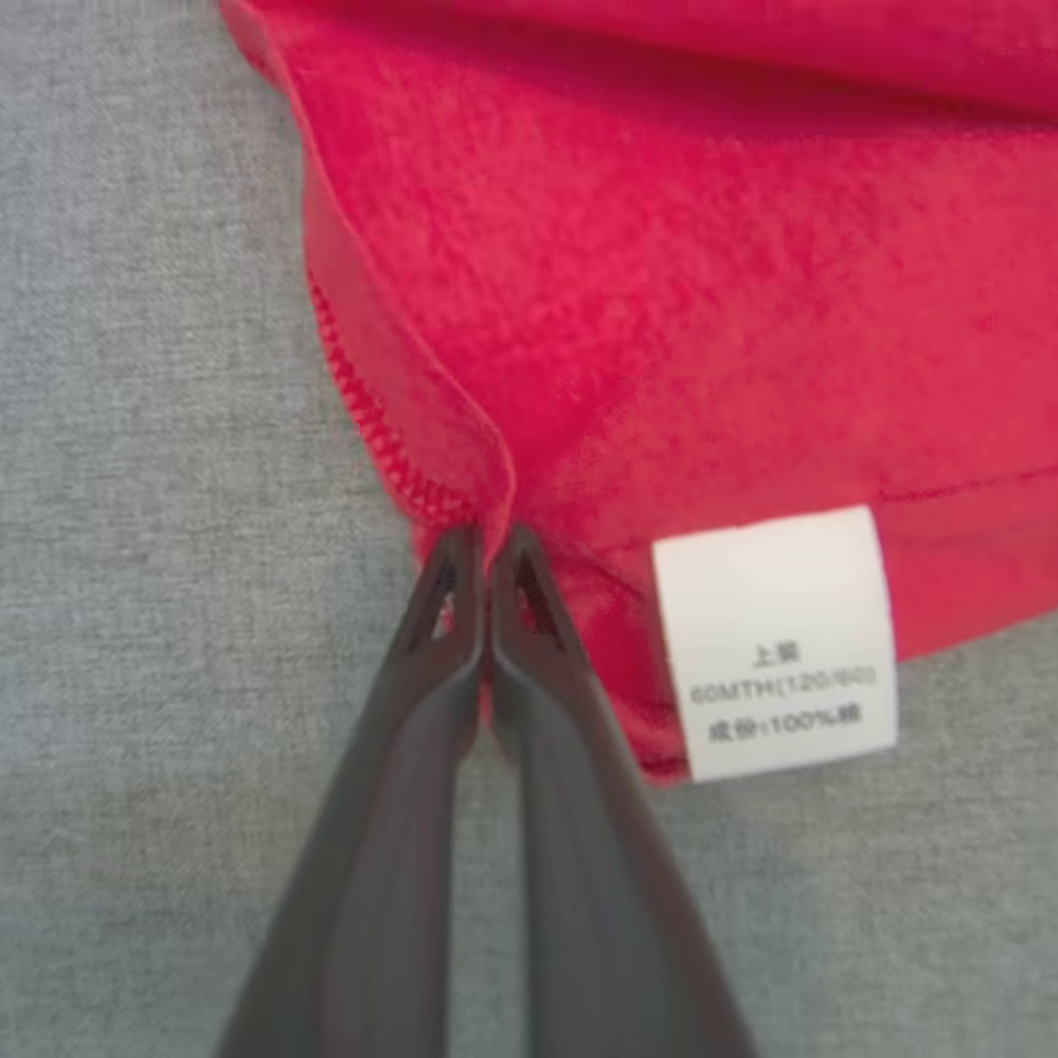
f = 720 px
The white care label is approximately 2.6 cm in width.
